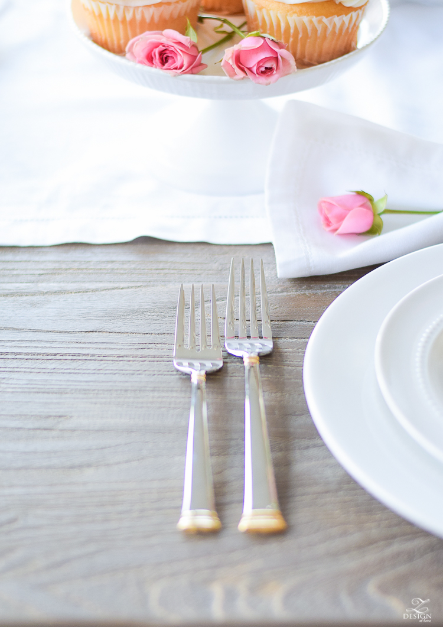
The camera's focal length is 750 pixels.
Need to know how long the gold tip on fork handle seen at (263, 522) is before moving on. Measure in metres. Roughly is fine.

About 0.02 metres.

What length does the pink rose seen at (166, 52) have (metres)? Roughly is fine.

About 0.05 metres.

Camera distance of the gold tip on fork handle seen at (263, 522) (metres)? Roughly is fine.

About 0.33 metres.

